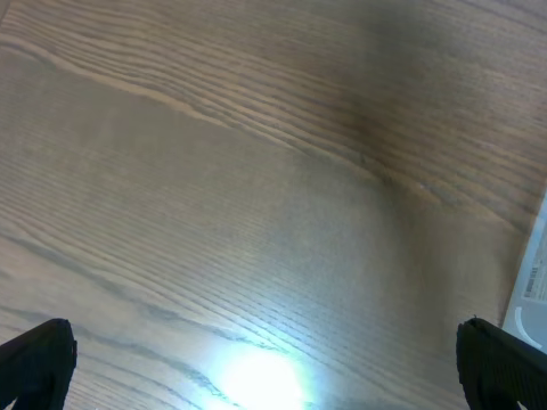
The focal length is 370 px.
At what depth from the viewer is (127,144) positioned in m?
0.387

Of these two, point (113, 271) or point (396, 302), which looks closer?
point (396, 302)

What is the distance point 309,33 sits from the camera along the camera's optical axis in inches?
15.10

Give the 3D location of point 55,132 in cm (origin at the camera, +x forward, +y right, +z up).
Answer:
(39.6, -23.4, 7.8)

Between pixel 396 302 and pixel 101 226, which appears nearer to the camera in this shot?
pixel 396 302

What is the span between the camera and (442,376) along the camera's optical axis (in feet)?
1.082

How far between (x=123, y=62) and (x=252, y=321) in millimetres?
305

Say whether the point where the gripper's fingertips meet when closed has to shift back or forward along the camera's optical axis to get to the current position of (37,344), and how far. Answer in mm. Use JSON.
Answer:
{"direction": "back", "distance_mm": 20}

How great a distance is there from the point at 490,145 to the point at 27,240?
0.475m

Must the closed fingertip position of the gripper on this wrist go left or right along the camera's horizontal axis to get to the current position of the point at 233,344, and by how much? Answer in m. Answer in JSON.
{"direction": "left", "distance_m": 0.038}

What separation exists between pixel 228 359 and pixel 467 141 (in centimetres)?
31.0

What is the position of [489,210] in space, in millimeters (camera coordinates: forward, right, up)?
(344, 203, -5)

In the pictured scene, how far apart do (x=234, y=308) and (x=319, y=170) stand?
15.7 centimetres

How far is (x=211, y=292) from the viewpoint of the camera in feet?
1.179

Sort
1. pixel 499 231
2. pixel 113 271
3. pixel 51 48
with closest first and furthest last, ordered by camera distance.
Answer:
pixel 499 231, pixel 113 271, pixel 51 48

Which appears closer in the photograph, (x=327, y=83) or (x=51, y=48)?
(x=327, y=83)

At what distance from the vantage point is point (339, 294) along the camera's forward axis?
1.140 feet

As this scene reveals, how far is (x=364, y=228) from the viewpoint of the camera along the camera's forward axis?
35.3 centimetres

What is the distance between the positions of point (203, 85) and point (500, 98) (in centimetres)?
29.7

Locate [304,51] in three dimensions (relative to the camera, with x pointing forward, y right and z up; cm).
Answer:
(38.2, 3.2, 15.8)

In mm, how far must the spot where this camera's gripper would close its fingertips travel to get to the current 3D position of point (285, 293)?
262

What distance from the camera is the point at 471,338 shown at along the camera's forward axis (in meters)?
0.088

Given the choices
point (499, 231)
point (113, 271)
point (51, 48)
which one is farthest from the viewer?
point (51, 48)

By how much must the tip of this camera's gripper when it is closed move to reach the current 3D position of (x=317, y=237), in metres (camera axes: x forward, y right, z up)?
(0.261, 0.042, 0.003)

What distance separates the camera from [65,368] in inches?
3.44

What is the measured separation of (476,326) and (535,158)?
0.336 meters

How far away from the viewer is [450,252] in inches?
13.50
